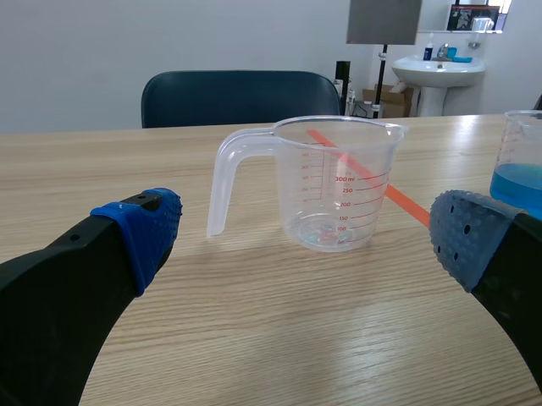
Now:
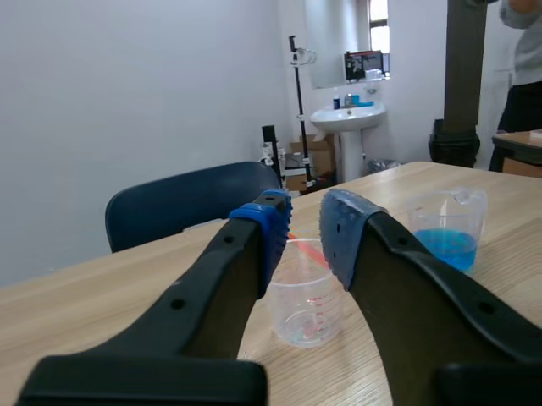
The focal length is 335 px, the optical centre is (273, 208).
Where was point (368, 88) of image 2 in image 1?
[471, 41]
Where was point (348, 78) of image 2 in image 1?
[449, 29]
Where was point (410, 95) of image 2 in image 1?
[521, 56]
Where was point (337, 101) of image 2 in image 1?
[429, 50]
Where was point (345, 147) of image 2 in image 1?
[424, 106]
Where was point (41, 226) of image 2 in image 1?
[96, 115]
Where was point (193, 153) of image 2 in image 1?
hidden
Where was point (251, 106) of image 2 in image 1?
[331, 37]
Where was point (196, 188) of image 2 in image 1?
[245, 88]
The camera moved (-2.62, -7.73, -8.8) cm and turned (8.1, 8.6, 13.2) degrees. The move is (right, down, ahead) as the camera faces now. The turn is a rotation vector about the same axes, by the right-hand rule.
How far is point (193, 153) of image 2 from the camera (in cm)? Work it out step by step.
In image 1: hidden, so can't triangulate
Depth ~ 189.6 cm
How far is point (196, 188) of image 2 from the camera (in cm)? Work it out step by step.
In image 1: (245, 88)
Lens distortion: small
Corrected for the turn = (245, 88) rotated by (-8.1, -8.6, -13.2) degrees = (174, 151)
Shift in y = 151 - 188 = -37 px
Pixels from centre = 151 - 208 = -57 px
Depth = (focal length * move down - pixels from centre * move ahead) / shift = (335 * (-7.73) - (-57) * (-8.8)) / (-37) = (-2589.55 - 501.6) / (-37) = -3091.15 / (-37) = 83.5 cm
